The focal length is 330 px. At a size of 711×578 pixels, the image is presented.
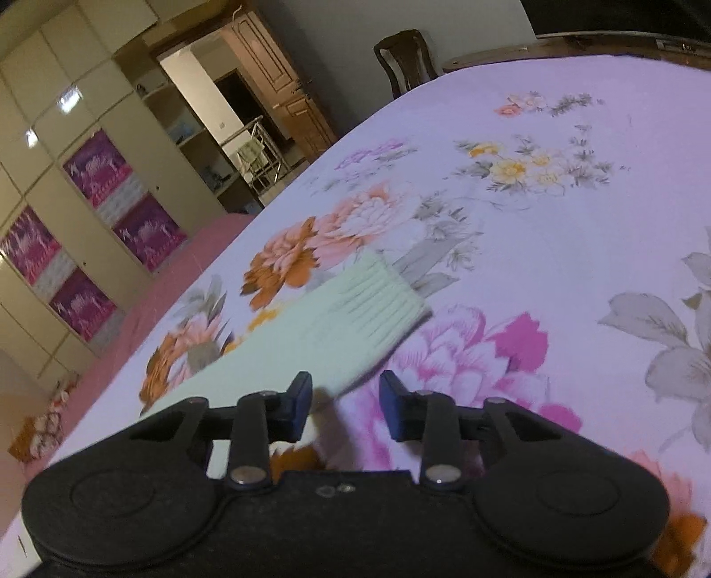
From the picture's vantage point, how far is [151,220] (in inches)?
78.50

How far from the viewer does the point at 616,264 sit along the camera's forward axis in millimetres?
116

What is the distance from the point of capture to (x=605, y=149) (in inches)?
6.33

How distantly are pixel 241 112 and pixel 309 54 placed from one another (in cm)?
290.2

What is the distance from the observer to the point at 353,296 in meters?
0.201

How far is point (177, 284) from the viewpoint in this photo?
1403mm

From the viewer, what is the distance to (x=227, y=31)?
6.856 feet

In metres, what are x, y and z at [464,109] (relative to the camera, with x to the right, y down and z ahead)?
(0.137, -0.232, 0.332)

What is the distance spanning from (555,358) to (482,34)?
190.9 centimetres

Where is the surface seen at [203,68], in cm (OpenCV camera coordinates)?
(-219.1, -352.3, 369.6)

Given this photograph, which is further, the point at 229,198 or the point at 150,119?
the point at 229,198

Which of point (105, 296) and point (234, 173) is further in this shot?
point (234, 173)

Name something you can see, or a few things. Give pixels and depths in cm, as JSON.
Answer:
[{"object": "bedspread", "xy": [578, 222], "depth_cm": 14.2}]

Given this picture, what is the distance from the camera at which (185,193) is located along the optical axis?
6.865 feet

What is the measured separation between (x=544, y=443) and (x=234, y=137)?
172.77 inches

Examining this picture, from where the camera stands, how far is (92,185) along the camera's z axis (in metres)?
1.647

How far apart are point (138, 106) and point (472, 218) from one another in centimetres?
250.6

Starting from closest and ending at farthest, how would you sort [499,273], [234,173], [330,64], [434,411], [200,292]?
1. [434,411]
2. [499,273]
3. [200,292]
4. [330,64]
5. [234,173]
